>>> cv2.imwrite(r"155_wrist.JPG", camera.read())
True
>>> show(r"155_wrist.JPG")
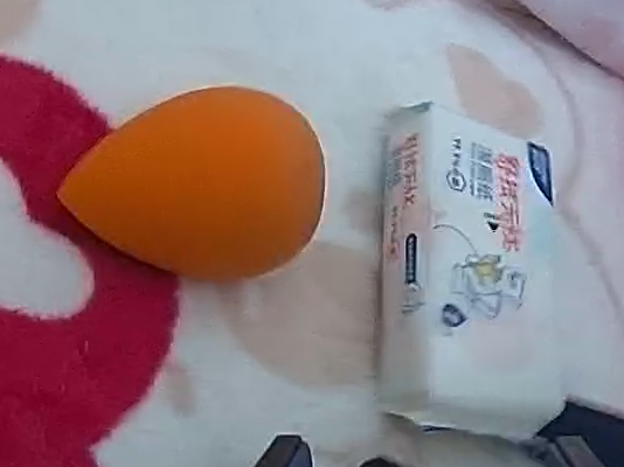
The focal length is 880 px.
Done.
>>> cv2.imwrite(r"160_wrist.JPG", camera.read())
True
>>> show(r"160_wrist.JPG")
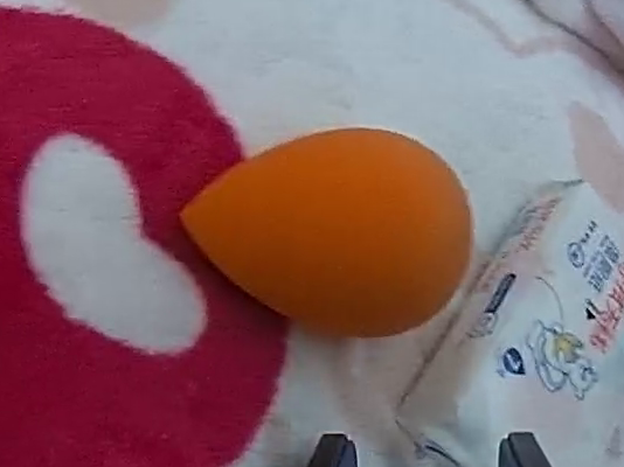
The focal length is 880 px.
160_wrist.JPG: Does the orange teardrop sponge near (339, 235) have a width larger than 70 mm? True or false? False.
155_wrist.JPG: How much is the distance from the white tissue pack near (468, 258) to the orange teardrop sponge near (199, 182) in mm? 72
